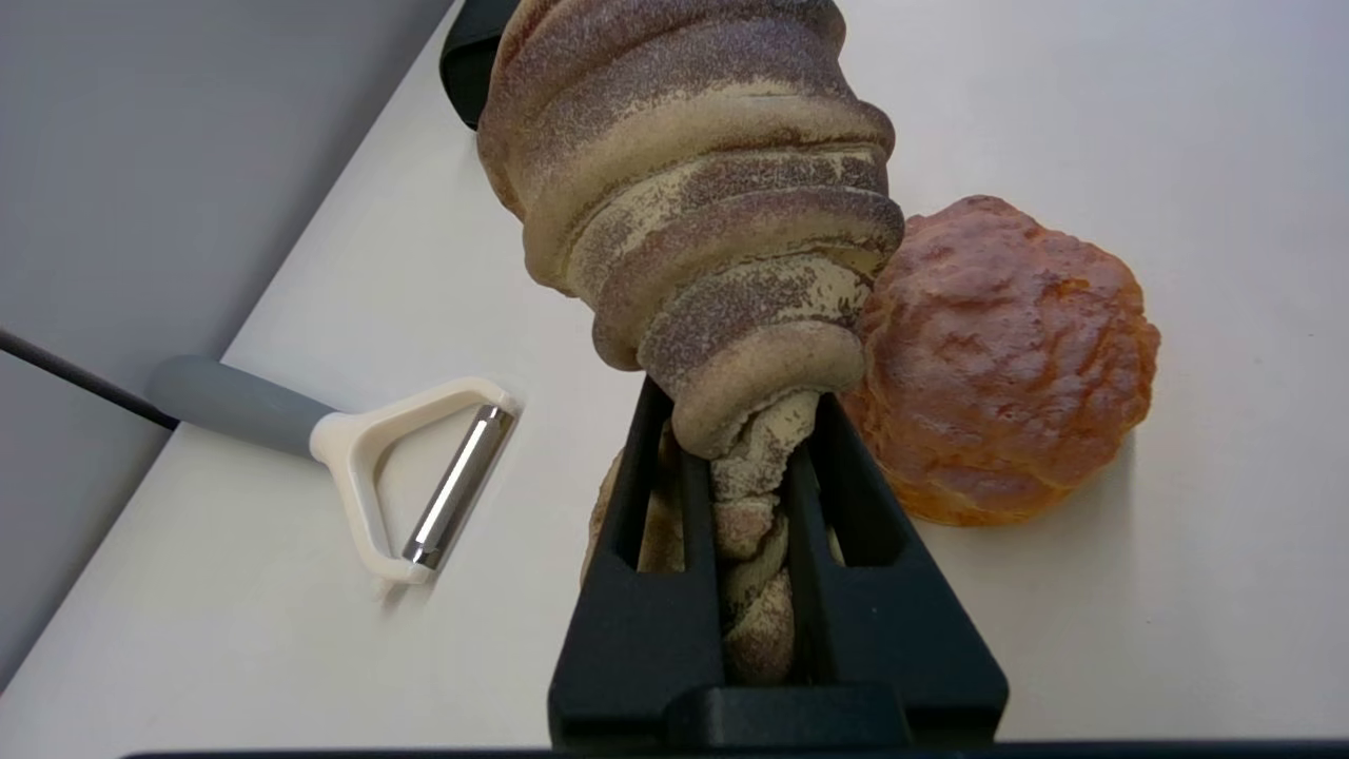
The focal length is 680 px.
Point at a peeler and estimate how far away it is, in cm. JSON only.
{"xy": [399, 475], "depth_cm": 22.1}
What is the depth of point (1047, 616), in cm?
15.3
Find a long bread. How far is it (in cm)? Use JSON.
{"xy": [696, 211], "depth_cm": 8.2}
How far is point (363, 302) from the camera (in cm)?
27.2
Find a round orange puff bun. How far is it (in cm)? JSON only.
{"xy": [1002, 357], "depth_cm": 12.4}
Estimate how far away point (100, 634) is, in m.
0.225
